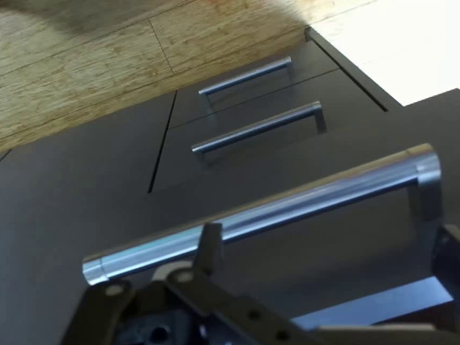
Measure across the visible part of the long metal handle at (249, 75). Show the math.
Actual span ≈ 17.8 cm
Endpoints: (198, 94), (291, 60)
Apparent span = √((291 - 198)² + (94 - 60)²) = 99 px
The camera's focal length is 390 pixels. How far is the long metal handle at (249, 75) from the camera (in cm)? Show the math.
Distance = focal length × actual span / apparent span = 390 × 17.8 / 99 = 70.1 cm
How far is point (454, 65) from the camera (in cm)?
103.4
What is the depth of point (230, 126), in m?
0.615
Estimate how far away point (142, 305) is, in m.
0.110
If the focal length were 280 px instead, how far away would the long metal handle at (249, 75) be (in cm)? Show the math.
Distance = focal length × actual span / apparent span = 280 × 17.8 / 99 = 50.3 cm
